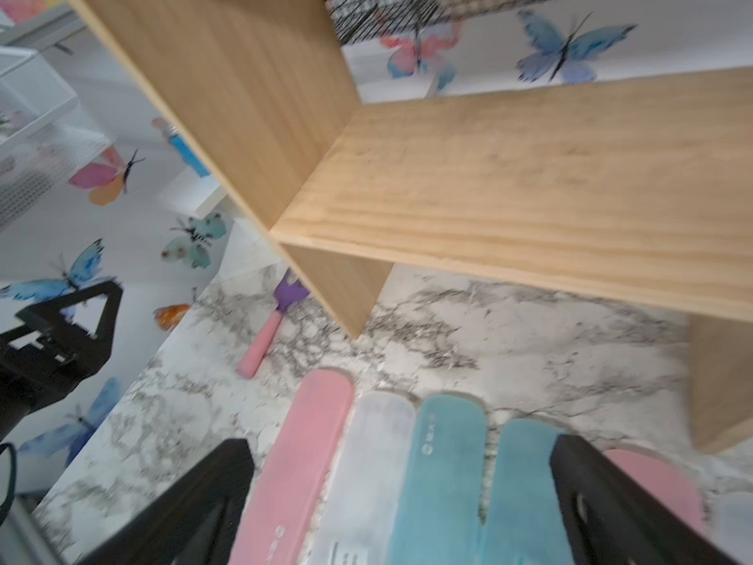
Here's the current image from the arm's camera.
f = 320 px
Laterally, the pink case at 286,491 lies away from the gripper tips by 126 millimeters left.
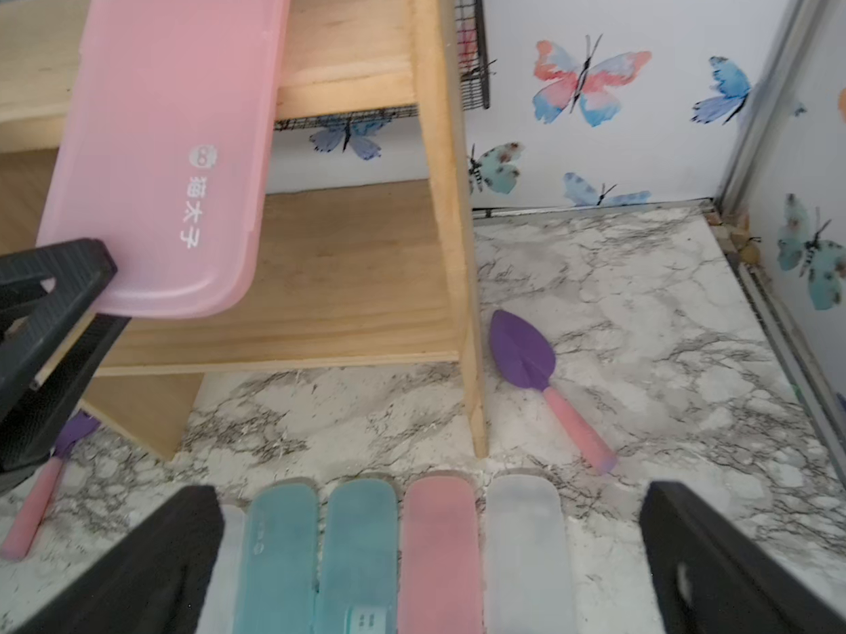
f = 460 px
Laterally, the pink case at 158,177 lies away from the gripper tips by 99 millimeters left.
